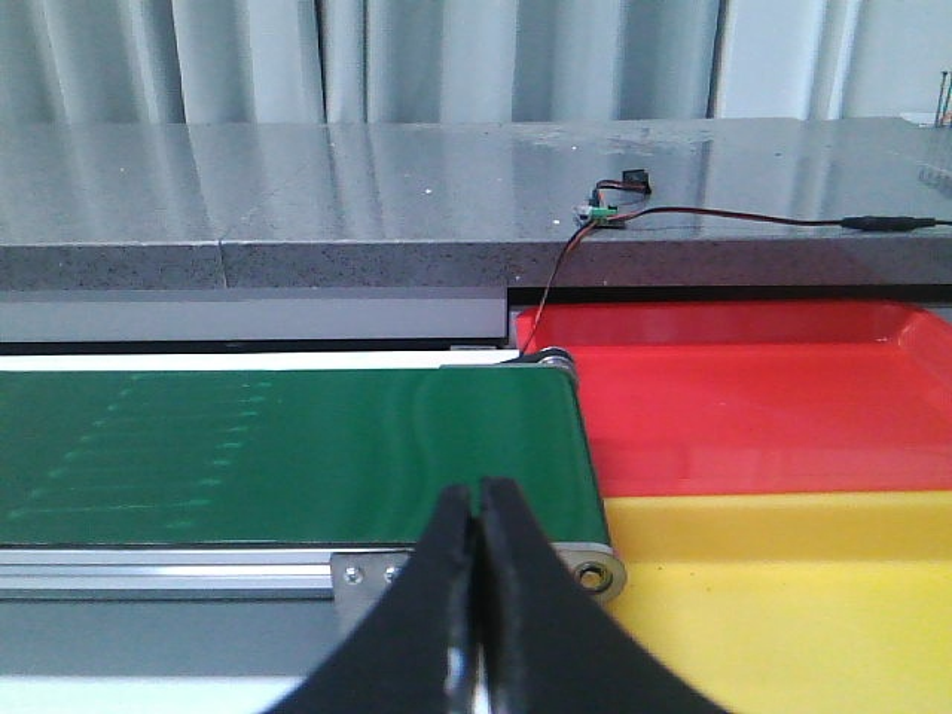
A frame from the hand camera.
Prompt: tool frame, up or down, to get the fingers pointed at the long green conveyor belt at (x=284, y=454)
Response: down

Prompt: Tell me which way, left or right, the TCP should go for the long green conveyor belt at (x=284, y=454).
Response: left

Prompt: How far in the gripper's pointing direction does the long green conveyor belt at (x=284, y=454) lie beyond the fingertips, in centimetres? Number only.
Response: 20.7

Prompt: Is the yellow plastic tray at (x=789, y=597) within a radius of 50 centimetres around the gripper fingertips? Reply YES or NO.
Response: YES.

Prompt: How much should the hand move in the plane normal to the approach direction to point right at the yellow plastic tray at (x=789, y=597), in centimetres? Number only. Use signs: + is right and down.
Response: (14.5, 16.5)

